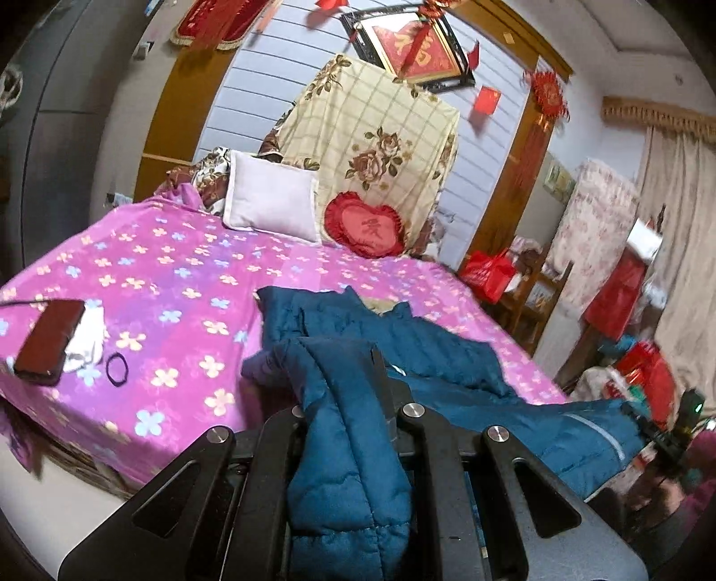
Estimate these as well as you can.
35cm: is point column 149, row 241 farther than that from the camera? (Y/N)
Y
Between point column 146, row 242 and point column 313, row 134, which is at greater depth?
point column 313, row 134
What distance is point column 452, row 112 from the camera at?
120.6cm
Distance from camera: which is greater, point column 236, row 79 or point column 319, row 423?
point column 236, row 79
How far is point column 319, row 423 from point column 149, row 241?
72.3cm
